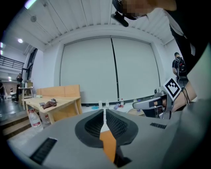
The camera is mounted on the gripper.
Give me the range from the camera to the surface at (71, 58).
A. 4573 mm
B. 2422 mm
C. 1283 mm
C.
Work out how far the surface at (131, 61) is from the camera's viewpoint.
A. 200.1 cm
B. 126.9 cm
B.
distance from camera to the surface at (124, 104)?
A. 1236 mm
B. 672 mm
A.
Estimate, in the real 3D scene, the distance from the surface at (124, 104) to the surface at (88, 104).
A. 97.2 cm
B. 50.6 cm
A.
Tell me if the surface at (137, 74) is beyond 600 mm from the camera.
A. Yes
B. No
A.
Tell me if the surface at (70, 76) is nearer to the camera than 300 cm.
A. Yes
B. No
A.
